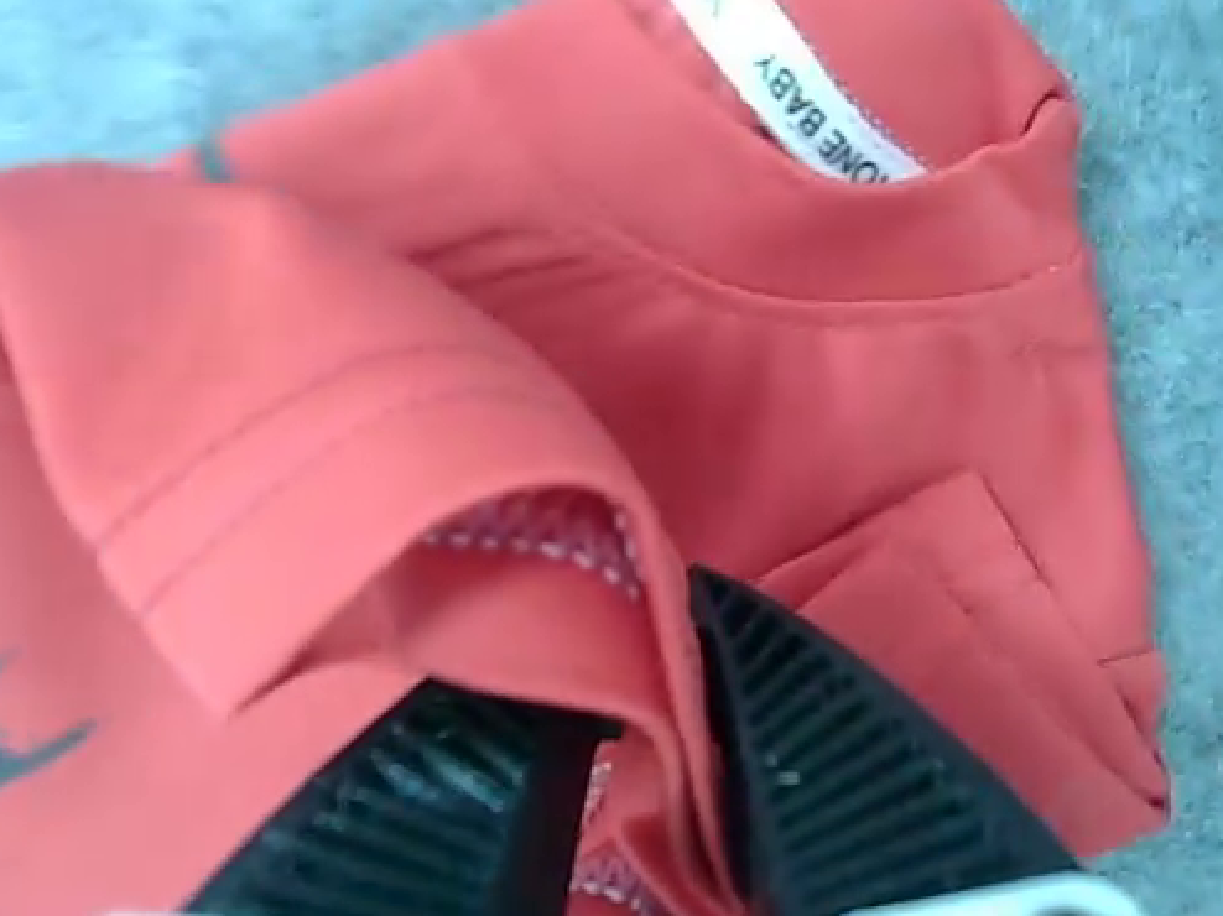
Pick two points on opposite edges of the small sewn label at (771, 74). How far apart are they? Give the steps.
Real size ≈ 1.1 cm
Opposite edges: (744, 98), (806, 45)
Size in pixels = √((806 - 744)² + (98 - 45)²) = 82 px
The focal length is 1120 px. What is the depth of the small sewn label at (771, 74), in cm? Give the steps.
Distance = focal length × real size / size in pixels = 1120 × 1.1 / 82 = 15.0 cm
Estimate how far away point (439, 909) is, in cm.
8.1
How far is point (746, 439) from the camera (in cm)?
15.7
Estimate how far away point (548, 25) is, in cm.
14.7
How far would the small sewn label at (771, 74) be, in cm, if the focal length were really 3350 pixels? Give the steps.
Distance = focal length × real size / size in pixels = 3350 × 1.1 / 82 = 44.9 cm
